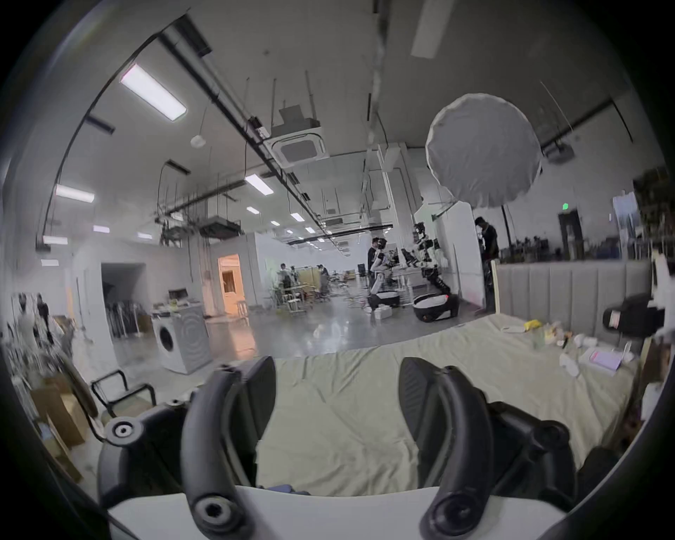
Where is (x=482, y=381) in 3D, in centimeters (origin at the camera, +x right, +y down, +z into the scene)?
(54.0, 41.2, 54.2)

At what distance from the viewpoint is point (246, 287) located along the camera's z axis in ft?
23.12

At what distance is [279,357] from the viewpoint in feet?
8.19

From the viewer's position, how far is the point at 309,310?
18.489ft

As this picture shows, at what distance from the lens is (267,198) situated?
7505 mm

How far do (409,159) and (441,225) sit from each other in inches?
143.02

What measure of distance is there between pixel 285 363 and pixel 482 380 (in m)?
1.04

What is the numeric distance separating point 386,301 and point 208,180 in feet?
23.56

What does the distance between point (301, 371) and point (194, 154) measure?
676.4cm

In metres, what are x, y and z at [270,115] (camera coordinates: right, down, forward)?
(-1.731, -4.008, 3.968)

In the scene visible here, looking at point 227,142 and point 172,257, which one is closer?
point 227,142

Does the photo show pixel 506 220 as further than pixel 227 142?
No

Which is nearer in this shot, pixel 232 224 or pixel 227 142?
pixel 227 142

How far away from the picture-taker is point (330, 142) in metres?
5.66

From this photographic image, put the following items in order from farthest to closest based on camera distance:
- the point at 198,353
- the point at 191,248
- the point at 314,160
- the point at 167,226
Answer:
the point at 191,248
the point at 167,226
the point at 314,160
the point at 198,353

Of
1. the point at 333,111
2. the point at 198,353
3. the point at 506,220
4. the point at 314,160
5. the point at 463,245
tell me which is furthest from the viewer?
the point at 333,111

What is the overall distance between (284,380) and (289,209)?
25.793ft

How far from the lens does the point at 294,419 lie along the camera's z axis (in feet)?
1.88

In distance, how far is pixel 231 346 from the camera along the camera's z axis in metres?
3.11

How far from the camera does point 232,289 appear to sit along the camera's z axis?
23.411 ft

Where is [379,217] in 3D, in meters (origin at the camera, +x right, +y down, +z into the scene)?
(1.669, -2.164, 7.809)

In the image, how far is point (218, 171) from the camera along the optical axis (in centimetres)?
557.8

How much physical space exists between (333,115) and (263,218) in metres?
5.19
